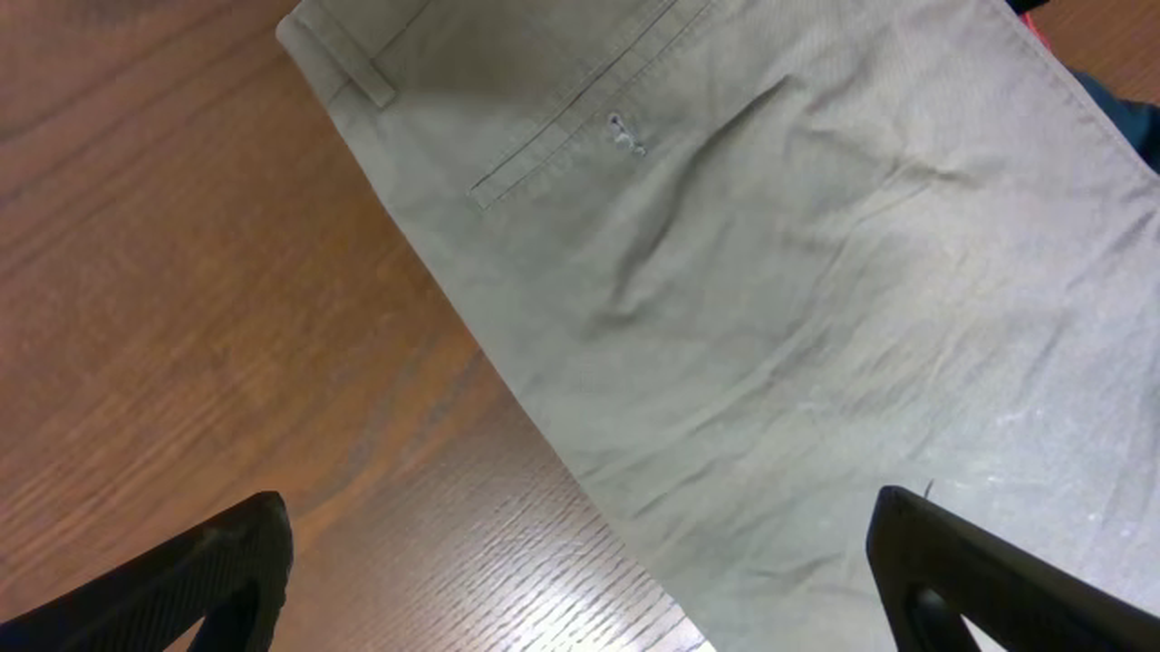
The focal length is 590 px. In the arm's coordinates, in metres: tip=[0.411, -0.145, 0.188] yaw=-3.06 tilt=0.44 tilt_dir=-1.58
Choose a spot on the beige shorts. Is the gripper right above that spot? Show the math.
Beige shorts: pixel (780, 345)
Where the gripper would land: (558, 403)
Offset right in the image ≈ 0.097 m
Offset up in the image ≈ 0.028 m
Image right, in the arm's axes = (cos(yaw), sin(yaw)) = (cos(-3.06), sin(-3.06)) = (-0.997, -0.082)
Image up, in the arm's axes = (-sin(yaw), cos(yaw)) = (0.082, -0.997)
Move = offset right × image right + offset up × image up = 0.097 × (-0.997, -0.082) + 0.028 × (0.082, -0.997) = (-0.094, -0.036) m
Goal = tip + move = (0.411, -0.145) + (-0.094, -0.036) = (0.317, -0.181) m
Distance to move = √((-0.094)² + (-0.036)²) = 0.101 m
Lined up (within 0.02 m)? 0.101 ≥ 0.02, so no
